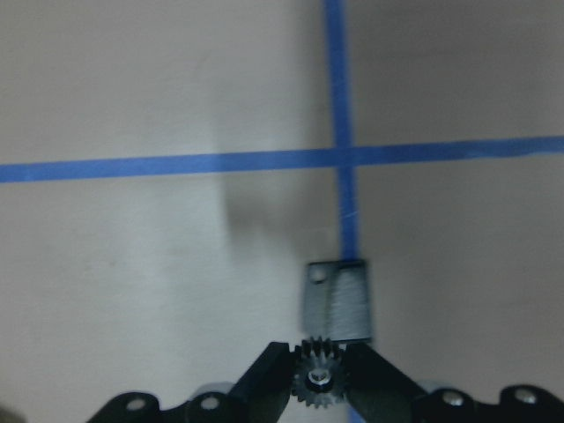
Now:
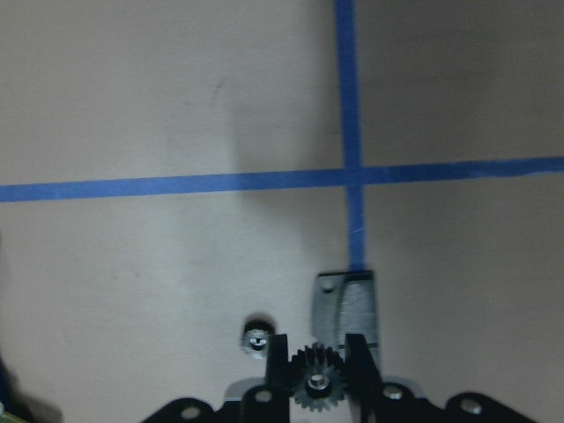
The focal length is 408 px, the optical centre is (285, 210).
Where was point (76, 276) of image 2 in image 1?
[45, 266]
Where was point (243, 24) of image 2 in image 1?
out of view
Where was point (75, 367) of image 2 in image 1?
[42, 368]
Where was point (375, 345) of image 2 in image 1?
[370, 339]
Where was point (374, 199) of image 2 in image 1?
[366, 181]
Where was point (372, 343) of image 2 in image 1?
[366, 338]
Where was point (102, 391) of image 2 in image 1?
[72, 396]
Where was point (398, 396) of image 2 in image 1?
on the gripper
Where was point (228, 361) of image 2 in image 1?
[210, 361]
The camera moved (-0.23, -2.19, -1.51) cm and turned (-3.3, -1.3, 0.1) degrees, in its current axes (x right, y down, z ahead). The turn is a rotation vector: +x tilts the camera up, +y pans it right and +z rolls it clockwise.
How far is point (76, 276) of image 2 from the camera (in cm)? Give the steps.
In image 1: (45, 266)
Lens distortion: small
With the camera's turn undone = (45, 266) rotated by (3.3, 1.3, -0.1) degrees = (59, 242)
Parallax in y = 242 − 276 = -34 px
Pixels from centre = 242 − 210 = 32 px
Depth = (focal length × move down − pixels from centre × move ahead) / parallax = (408 × (-2.19) − 32 × (-1.51)) / (-34) = (-893.52 − (-48.32)) / (-34) = -845.2 / (-34) = 24.9 cm
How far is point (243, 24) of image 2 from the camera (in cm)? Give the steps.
In image 1: out of view, so can't triangulate
Estimated depth ≈ 21.1 cm
